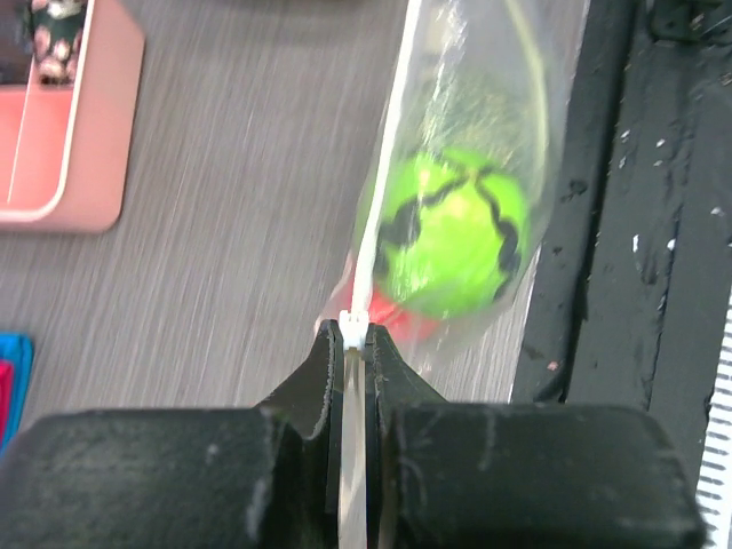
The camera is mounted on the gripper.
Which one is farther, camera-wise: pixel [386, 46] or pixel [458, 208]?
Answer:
Pixel [386, 46]
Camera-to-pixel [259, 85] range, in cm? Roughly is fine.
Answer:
43 cm
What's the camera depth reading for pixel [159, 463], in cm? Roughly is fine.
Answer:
3 cm
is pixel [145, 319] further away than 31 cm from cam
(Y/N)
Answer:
Y
